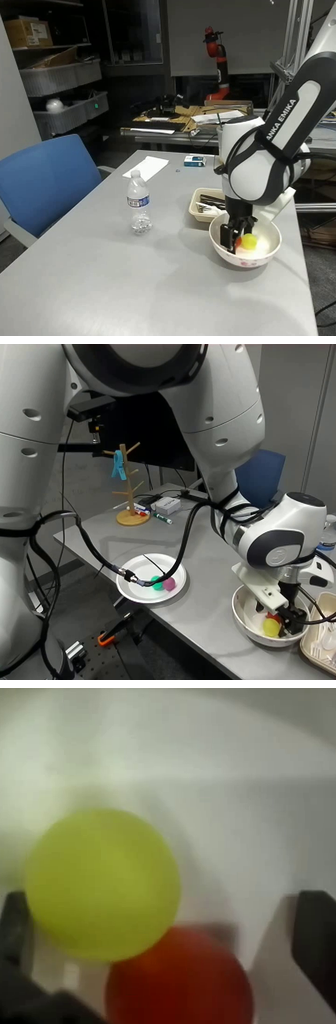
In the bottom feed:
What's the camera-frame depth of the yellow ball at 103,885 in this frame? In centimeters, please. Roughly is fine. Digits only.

14

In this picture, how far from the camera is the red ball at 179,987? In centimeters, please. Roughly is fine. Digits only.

15

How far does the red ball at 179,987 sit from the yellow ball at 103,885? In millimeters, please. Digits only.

33

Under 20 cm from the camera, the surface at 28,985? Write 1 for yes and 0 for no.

1

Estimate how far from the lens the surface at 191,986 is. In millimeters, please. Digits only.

150

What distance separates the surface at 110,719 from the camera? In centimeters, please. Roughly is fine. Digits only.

15

